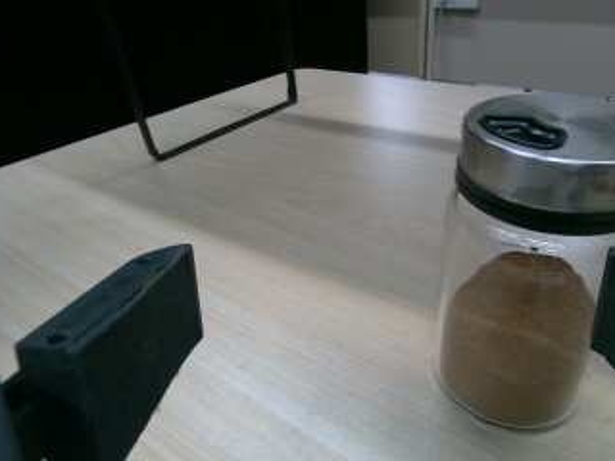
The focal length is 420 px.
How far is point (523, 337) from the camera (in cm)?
12.8
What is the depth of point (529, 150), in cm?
10.2
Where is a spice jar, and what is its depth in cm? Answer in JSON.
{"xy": [564, 158], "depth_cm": 9.8}
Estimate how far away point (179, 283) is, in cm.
7.7
